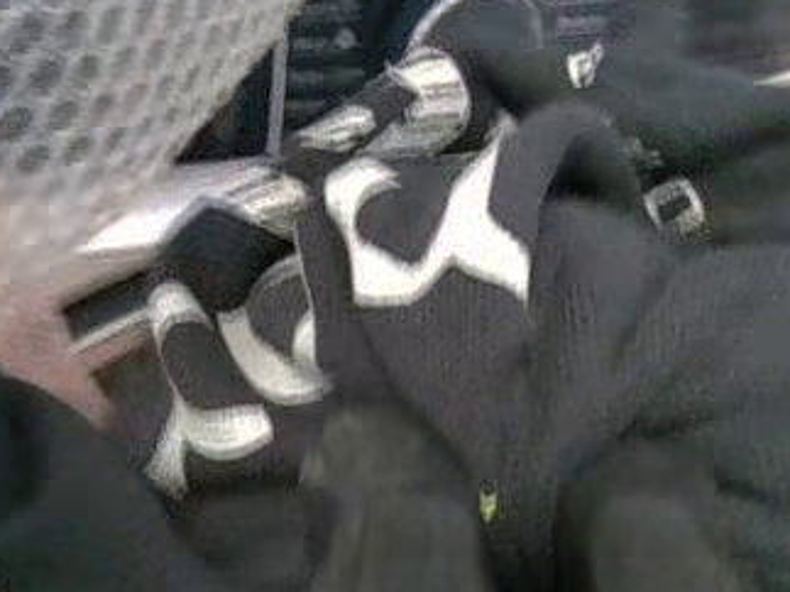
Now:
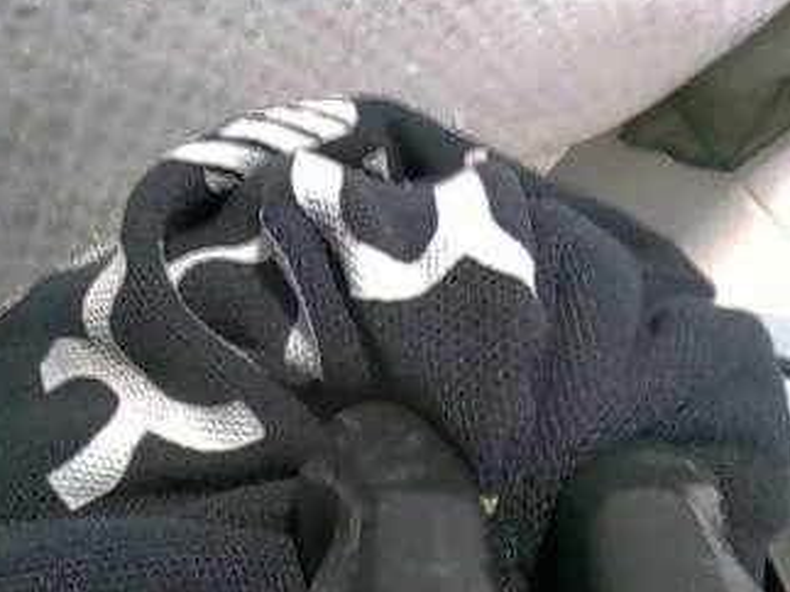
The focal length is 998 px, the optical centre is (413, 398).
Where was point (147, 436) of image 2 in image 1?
moved
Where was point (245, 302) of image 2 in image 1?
moved
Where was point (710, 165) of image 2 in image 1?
out of view
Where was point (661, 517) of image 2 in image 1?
on the gripper
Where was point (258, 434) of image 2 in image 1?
moved
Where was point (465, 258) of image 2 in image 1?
moved
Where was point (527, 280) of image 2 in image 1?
moved
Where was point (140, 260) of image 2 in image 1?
moved
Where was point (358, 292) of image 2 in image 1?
moved
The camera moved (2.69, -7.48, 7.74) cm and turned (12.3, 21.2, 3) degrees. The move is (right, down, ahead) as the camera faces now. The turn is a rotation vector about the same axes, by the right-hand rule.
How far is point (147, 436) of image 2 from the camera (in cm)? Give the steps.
In image 1: it moved, so can't triangulate
Depth: about 10.0 cm
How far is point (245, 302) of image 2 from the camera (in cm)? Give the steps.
In image 1: it moved, so can't triangulate
Depth: about 10.4 cm
